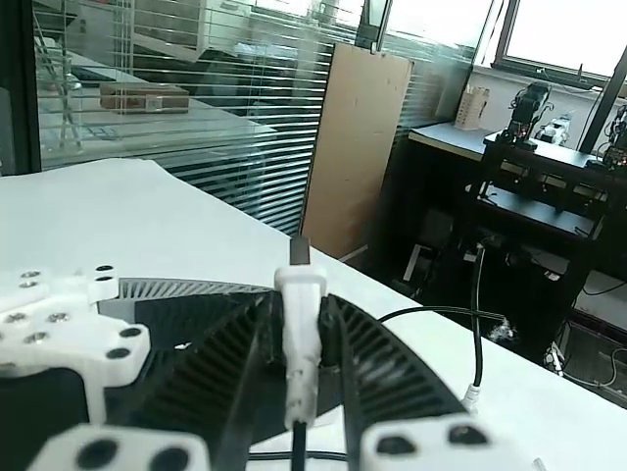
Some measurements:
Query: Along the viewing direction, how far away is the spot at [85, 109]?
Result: 71.6 centimetres
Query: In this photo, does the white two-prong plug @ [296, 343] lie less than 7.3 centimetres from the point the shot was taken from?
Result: no
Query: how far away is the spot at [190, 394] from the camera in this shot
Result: 8.6 centimetres
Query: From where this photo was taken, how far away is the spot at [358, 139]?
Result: 124.7 centimetres
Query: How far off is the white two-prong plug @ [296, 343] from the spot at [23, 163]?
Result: 66.5 centimetres
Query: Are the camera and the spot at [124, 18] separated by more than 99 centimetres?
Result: no
